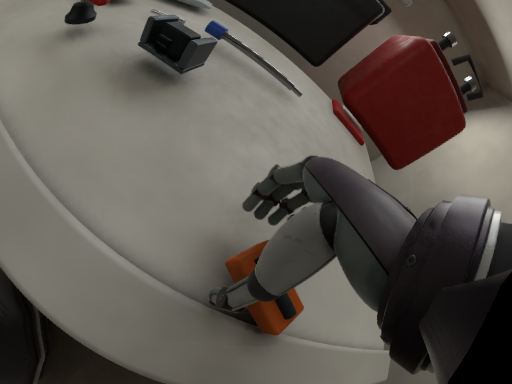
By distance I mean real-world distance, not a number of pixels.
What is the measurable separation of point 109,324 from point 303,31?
1527 mm

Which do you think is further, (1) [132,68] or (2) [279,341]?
(1) [132,68]

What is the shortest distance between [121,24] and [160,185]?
432 millimetres

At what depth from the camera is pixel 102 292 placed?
10.5 cm

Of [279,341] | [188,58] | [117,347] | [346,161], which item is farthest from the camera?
[346,161]

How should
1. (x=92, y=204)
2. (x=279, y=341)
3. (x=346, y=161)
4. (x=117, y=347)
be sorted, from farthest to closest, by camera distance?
(x=346, y=161) > (x=279, y=341) > (x=92, y=204) > (x=117, y=347)

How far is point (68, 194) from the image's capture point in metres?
0.13

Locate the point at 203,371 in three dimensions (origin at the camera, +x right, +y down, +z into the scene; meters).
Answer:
(-0.046, 0.158, 0.117)

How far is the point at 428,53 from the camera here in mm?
591

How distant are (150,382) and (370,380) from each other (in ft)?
2.73

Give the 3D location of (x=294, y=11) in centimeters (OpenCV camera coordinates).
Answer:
(25.3, -118.4, 88.5)

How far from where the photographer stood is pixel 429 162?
1.69 m

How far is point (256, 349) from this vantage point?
0.510 ft

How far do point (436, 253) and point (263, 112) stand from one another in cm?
41.2

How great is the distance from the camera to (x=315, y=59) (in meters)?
1.10

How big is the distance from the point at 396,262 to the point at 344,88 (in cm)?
137.0

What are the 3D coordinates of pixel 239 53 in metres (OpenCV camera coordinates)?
(-0.050, -0.423, 0.495)

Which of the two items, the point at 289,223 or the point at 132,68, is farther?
the point at 132,68

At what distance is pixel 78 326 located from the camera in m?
0.08

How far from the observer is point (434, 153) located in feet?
5.46

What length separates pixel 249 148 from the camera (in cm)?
31.5

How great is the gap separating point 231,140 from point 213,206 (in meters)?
0.12
